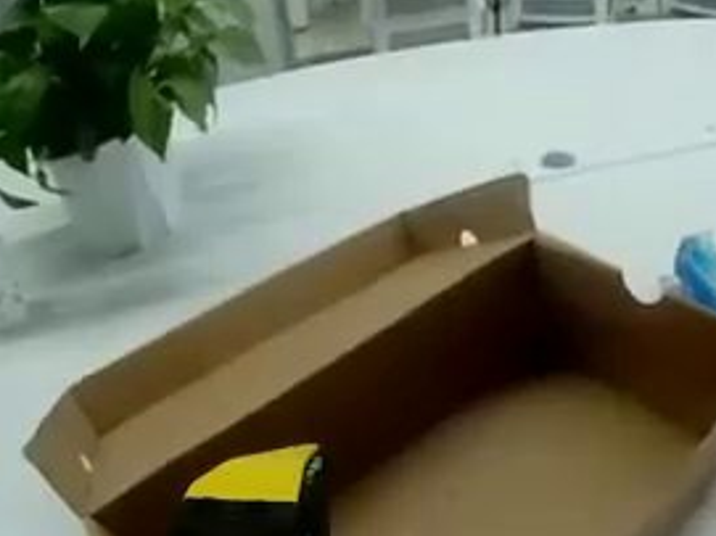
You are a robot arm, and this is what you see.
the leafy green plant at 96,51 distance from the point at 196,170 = 0.297 m.
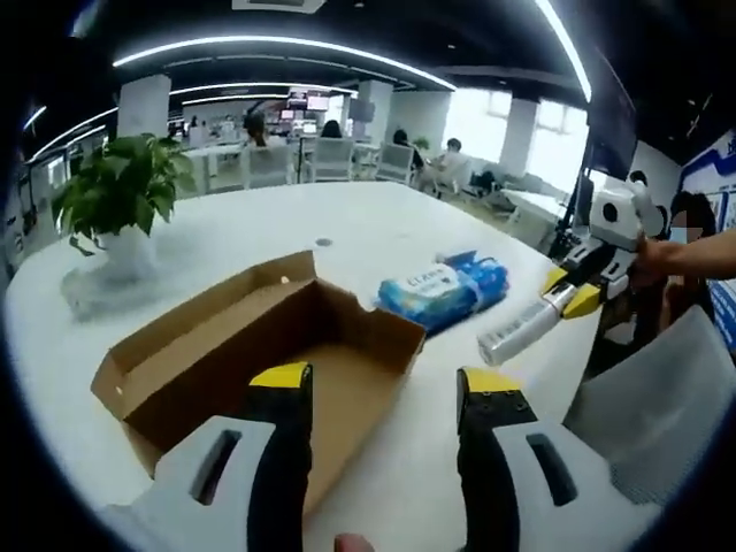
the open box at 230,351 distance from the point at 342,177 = 2.778 m.
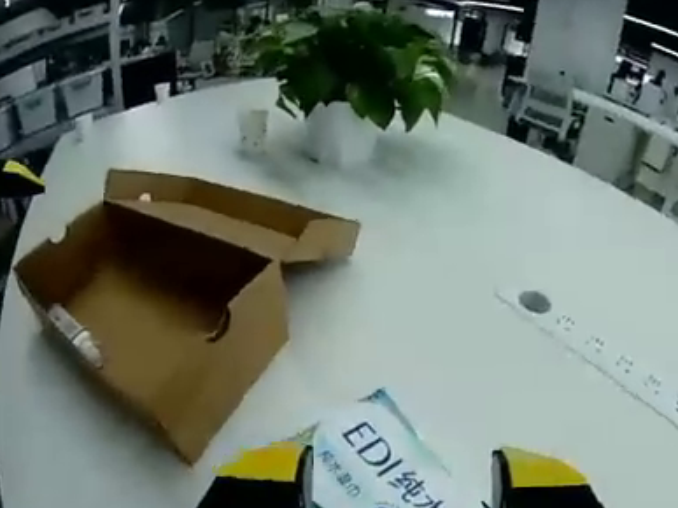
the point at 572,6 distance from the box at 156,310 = 5.870 m.
